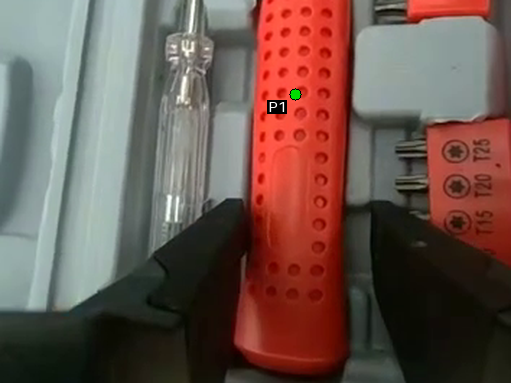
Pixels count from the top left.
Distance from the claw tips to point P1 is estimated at 0.030 m.
